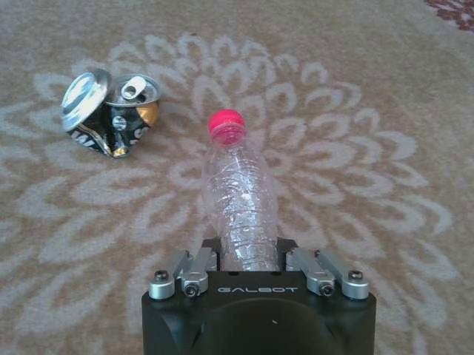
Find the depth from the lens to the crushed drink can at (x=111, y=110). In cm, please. 24.7 cm.
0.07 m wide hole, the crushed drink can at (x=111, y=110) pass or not no
